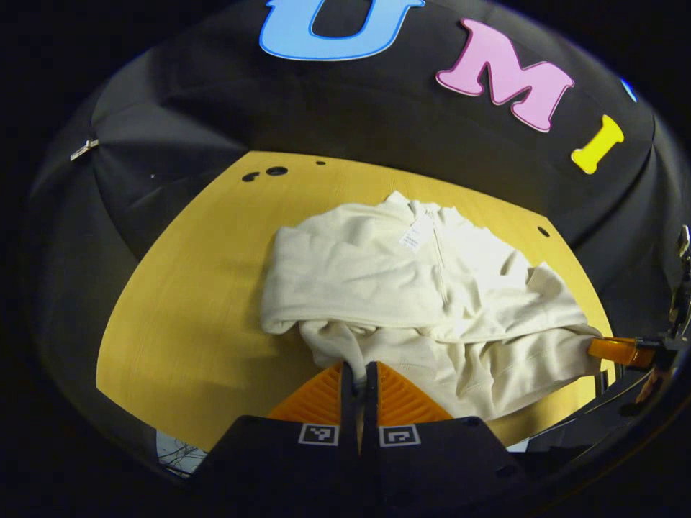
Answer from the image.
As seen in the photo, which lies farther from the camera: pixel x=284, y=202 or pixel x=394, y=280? pixel x=284, y=202
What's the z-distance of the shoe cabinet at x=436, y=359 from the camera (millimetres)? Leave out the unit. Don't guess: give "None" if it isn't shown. None
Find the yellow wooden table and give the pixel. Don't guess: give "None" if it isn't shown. x=191, y=316
